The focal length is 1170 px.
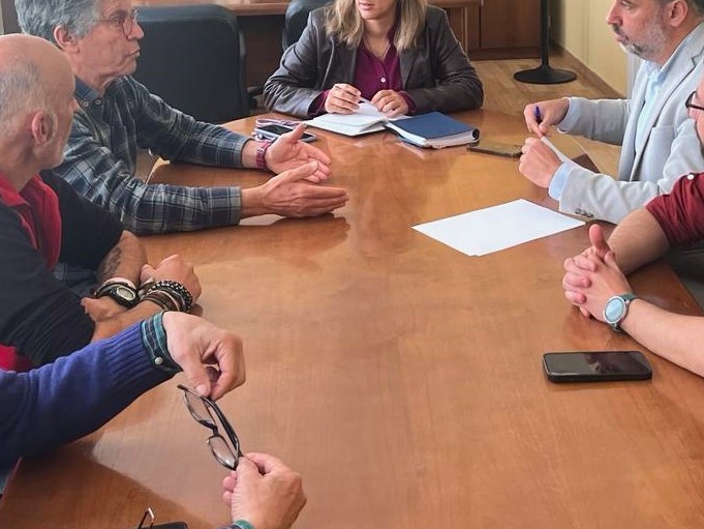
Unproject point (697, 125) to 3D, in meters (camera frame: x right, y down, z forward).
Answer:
(0.54, -0.22, 1.85)

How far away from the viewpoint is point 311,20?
3.40m

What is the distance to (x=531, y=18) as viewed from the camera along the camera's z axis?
23.3 feet

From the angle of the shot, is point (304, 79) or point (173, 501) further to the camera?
point (304, 79)

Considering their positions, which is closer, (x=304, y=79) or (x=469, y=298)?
(x=469, y=298)

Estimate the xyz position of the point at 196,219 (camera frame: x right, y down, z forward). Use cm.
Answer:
(-31, -9, 231)

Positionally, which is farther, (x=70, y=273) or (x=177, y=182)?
(x=177, y=182)

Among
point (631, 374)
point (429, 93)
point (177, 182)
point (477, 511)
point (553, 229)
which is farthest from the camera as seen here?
point (429, 93)

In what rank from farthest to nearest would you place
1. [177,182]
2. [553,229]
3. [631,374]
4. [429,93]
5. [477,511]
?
[429,93], [177,182], [553,229], [631,374], [477,511]

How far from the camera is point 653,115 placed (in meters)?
2.52

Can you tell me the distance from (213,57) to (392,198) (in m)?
1.48

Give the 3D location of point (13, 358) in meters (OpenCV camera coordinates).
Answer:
(-0.50, 0.14, 1.71)

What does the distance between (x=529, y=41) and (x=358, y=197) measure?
4.97 meters

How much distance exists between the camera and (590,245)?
2.00 m

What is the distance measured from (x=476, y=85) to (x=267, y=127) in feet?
2.08

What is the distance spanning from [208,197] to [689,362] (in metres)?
1.05

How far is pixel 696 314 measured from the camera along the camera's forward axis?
1836 millimetres

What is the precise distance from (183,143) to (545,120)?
2.85 feet

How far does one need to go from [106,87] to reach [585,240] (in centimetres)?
109

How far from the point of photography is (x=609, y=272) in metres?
1.83

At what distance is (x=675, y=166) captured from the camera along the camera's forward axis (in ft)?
7.65

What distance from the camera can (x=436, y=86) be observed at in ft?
10.9

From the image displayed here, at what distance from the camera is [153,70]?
12.2ft
